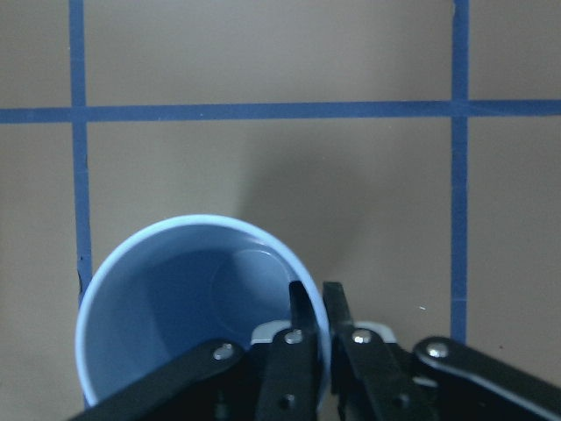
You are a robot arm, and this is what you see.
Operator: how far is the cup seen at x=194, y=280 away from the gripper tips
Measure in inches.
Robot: Around 3.0 inches, I'd say.
